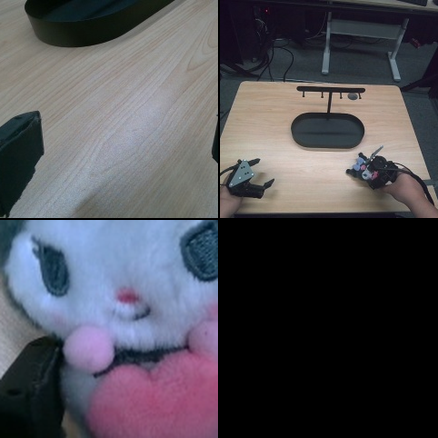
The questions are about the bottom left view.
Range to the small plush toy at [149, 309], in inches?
Looks like 2.8 inches.
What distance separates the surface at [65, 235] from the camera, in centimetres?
The depth is 7.1 centimetres.
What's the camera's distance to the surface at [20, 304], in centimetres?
Around 7.4 centimetres.
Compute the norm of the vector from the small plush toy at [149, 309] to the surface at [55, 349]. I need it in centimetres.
My estimate is 2.7 centimetres.
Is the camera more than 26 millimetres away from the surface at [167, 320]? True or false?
true
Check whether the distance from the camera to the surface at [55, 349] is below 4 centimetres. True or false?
false
